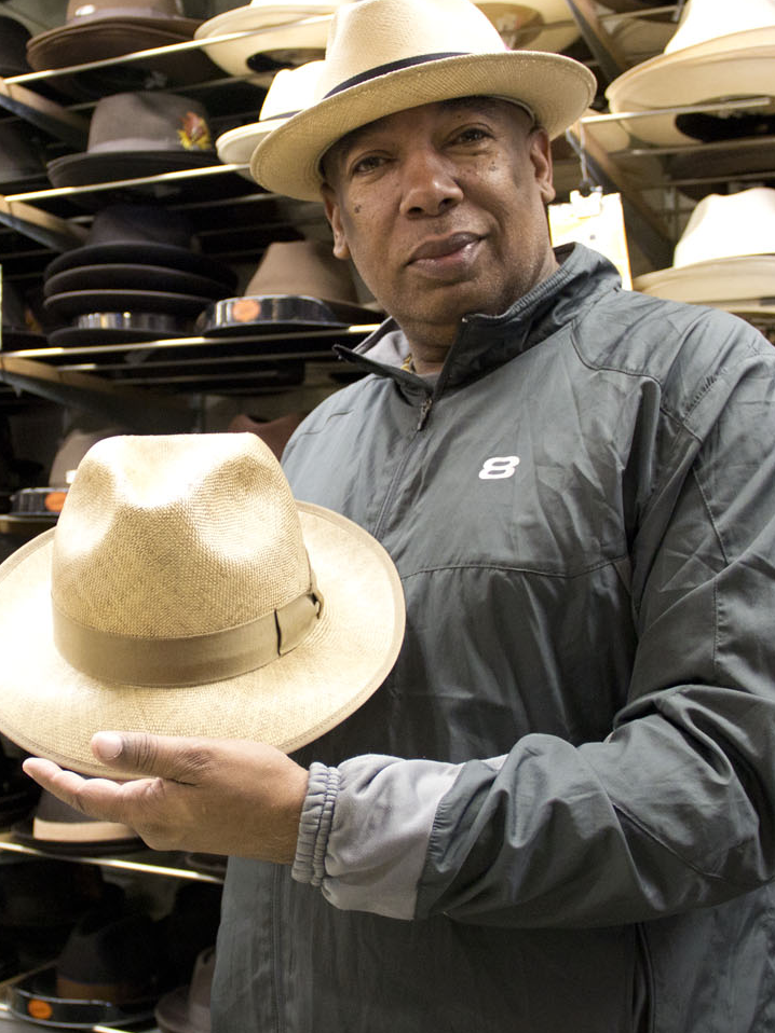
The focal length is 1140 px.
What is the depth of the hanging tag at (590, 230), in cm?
196.9
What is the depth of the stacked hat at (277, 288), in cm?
247.9
